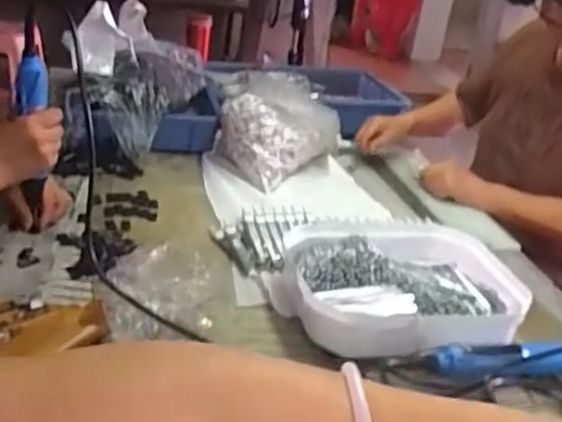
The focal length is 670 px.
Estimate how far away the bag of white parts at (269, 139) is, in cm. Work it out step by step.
Edge pixels: (217, 135), (339, 134)
Physical size ≈ 22.5 cm
Size in pixels = √((339 − 217)² + (135 − 134)²) = 122 px
Depth = focal length × physical size ÷ size in pixels = 670 × 22.5 ÷ 122 = 123.6 cm
